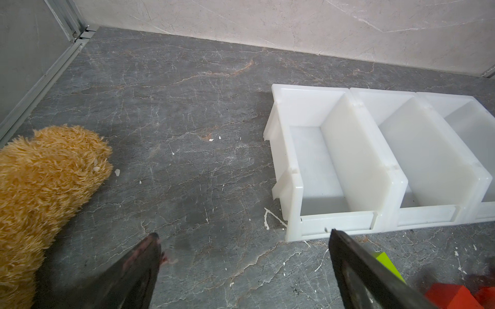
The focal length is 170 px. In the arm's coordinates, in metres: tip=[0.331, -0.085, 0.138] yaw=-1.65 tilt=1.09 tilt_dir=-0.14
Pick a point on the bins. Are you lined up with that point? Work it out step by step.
Bins: at (356, 160)
Where the gripper would land if it went straight down: (232, 263)
Gap right in the image ≈ 0.156 m
Gap up in the image ≈ 0.109 m
Image right, in the arm's axes = (cos(yaw), sin(yaw)) = (cos(-1.65), sin(-1.65)) = (-0.079, -0.997)
Image up, in the arm's axes = (-sin(yaw), cos(yaw)) = (0.997, -0.079)
Move = gap right × image right + gap up × image up = 0.156 × (-0.079, -0.997) + 0.109 × (0.997, -0.079) = (0.096, -0.164) m
Goal = tip + move = (0.331, -0.085) + (0.096, -0.164) = (0.427, -0.249) m
Length of the move = √(0.096² + (-0.164)²) = 0.190 m
Lined up (within 0.02 m)? 0.190 ≥ 0.02, so no
